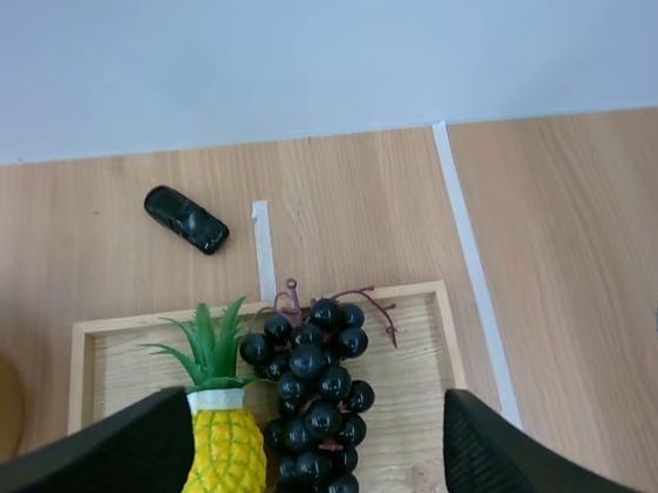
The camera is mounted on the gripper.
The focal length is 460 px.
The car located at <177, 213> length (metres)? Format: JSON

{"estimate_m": 0.068}

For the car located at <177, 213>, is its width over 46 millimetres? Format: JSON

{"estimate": false}

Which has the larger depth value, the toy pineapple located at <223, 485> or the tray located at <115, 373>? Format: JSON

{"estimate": "tray"}

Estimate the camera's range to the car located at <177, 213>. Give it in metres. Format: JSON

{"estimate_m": 0.342}

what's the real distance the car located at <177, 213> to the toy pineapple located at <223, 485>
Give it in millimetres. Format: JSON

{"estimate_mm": 201}

